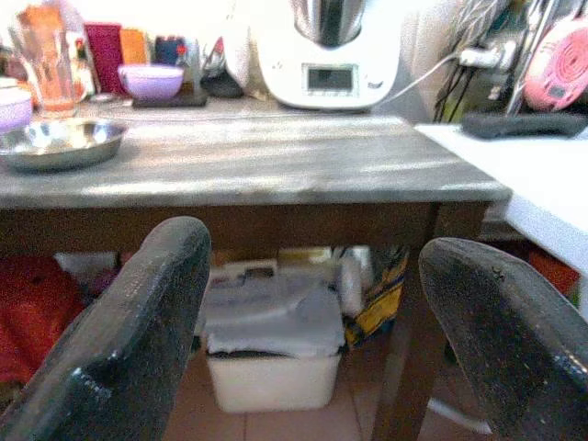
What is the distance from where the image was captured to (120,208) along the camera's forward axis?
38.1cm

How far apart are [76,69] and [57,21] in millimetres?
112

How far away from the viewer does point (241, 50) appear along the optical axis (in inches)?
35.16

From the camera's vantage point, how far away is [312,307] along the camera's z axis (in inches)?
35.34

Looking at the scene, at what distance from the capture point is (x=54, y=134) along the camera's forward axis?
0.49 m

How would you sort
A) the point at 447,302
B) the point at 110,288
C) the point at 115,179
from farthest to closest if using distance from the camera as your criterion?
the point at 115,179, the point at 447,302, the point at 110,288

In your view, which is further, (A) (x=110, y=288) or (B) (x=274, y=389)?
(B) (x=274, y=389)

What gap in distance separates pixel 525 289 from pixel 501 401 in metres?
0.02

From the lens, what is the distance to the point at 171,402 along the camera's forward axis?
0.250ft

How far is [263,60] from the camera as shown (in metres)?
0.74

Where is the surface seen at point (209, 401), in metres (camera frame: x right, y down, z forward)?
(-0.229, 0.473, 0.954)

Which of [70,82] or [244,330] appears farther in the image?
[244,330]

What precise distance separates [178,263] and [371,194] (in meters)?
0.34

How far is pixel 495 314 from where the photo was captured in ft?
0.24

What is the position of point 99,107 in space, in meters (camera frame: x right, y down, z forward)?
(-0.403, -0.224, 0.752)

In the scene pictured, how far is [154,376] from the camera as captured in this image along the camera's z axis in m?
0.07

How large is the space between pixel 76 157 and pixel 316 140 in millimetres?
315

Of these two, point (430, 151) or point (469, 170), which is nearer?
point (469, 170)

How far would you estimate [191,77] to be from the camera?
912mm

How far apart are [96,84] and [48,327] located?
55.1 centimetres

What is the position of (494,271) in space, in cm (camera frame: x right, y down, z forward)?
(4.1, 1.1, 7.6)

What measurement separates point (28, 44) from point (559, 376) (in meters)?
0.76

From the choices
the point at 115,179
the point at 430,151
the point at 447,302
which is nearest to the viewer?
the point at 447,302
